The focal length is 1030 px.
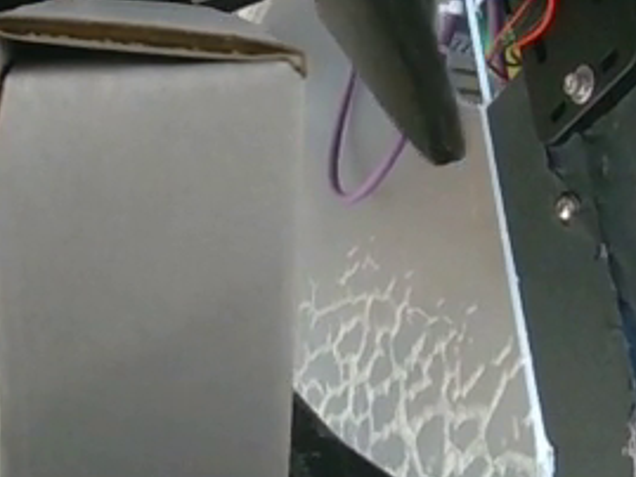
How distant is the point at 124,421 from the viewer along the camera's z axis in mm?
83

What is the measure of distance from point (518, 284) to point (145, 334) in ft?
1.30

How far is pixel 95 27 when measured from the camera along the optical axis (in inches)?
3.06

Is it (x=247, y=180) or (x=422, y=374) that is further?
(x=422, y=374)

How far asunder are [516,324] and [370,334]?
0.15 meters

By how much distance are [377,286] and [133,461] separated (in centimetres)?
52.0

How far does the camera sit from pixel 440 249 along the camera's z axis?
1.766 feet

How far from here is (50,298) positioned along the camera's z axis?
0.08 m

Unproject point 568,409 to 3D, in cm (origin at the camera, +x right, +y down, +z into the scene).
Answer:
(9.6, 6.8, 42.3)

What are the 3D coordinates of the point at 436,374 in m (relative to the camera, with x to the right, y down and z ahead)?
(0.057, 0.068, 0.525)

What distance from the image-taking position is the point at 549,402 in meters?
0.43

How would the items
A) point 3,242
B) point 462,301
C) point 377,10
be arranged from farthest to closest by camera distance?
point 462,301 > point 377,10 > point 3,242

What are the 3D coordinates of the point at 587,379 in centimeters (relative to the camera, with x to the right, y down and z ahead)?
(10.1, 5.4, 41.2)

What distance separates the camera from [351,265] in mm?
646

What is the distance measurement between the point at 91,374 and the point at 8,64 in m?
0.03

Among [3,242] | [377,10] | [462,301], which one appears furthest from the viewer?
[462,301]

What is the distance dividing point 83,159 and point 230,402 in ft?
0.08

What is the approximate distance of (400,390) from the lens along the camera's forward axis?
56.0 cm

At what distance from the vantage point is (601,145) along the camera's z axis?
425mm

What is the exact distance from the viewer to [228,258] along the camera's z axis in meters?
0.08

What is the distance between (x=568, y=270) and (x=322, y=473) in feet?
1.13

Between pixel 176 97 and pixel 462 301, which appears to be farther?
pixel 462 301
